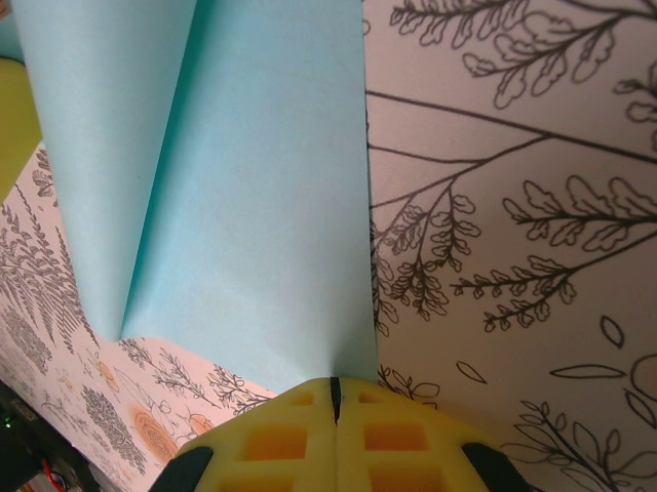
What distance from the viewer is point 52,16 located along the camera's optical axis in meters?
0.062

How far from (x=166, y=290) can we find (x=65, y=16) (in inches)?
2.98

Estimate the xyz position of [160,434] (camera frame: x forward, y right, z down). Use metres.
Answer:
(0.185, -0.079, 0.088)

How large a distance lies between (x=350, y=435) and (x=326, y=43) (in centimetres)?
6.2

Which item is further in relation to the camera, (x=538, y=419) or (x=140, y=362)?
(x=140, y=362)

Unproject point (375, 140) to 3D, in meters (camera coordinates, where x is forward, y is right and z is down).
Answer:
(0.063, 0.007, -0.016)

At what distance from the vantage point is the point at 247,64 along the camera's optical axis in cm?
6.9

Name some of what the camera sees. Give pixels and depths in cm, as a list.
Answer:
- sheet (245, 205): 8.5 cm

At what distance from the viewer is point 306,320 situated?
90mm

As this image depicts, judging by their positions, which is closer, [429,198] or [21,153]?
[429,198]

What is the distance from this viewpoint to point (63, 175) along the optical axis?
0.084 meters

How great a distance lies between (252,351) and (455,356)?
0.189 ft

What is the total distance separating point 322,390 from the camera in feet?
0.271

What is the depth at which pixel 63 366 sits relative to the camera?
23.5 centimetres

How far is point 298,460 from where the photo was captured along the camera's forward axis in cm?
5.9

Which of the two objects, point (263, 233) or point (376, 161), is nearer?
point (376, 161)

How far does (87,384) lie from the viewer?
22.0 centimetres

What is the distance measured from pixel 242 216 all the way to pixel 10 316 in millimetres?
261
